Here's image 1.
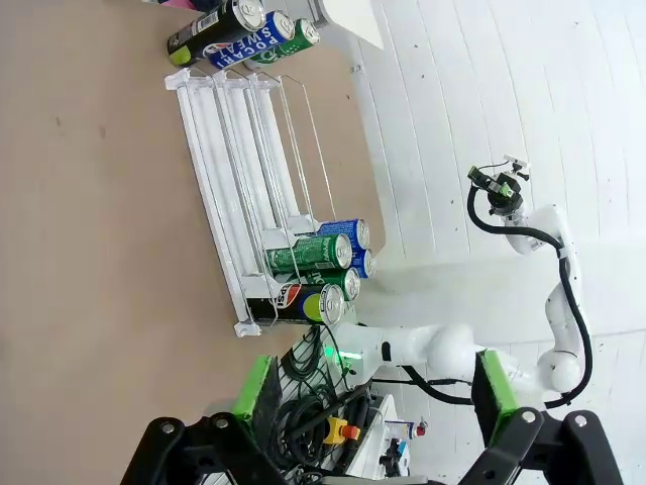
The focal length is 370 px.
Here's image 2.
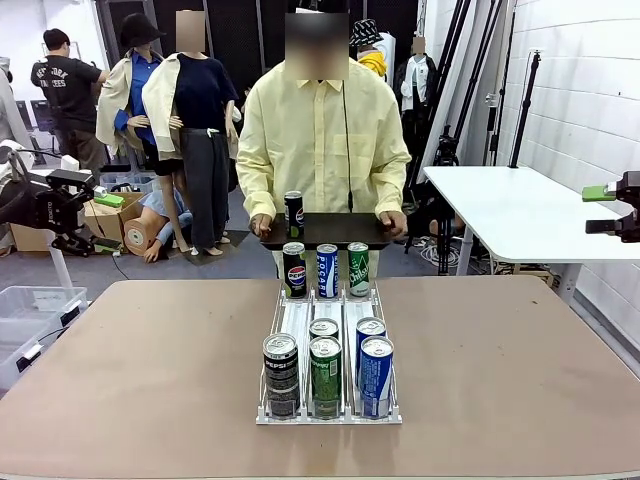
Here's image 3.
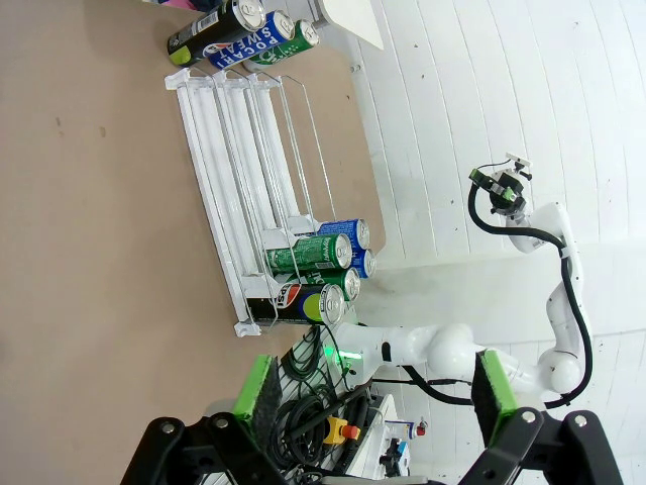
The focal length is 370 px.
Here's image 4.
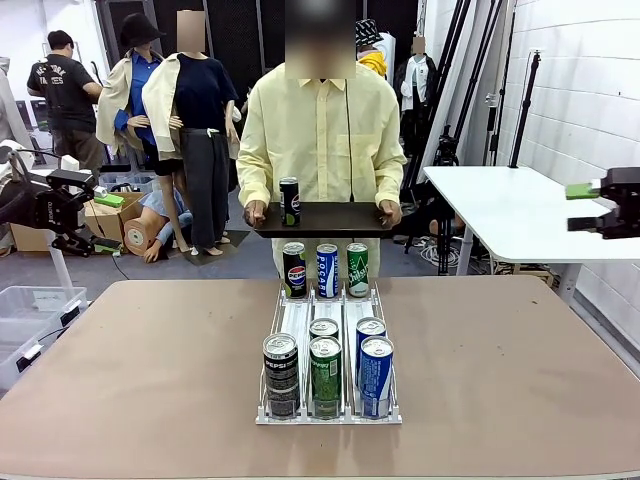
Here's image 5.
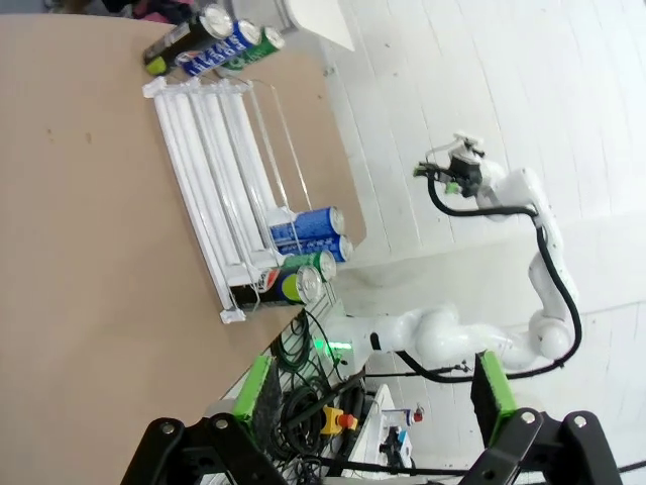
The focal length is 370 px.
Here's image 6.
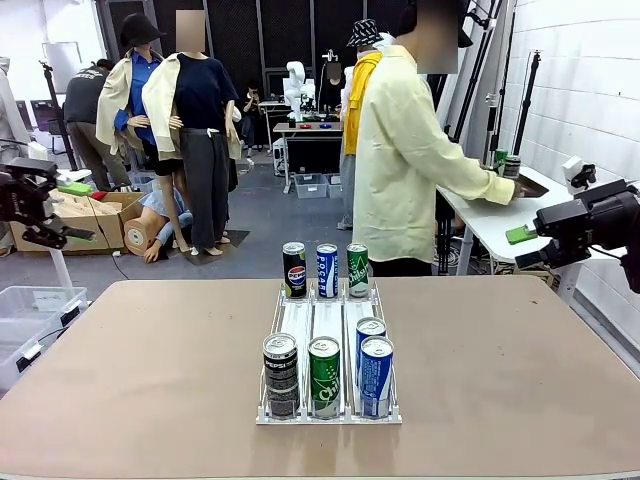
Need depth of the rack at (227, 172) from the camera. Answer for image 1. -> 1.7 ft.
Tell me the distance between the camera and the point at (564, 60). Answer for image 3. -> 4.4 ft.
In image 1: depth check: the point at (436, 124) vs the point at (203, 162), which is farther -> The point at (436, 124).
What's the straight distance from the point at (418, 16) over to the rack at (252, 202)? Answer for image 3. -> 5.4 ft.
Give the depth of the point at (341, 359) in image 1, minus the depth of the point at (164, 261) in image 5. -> 1.8 ft.
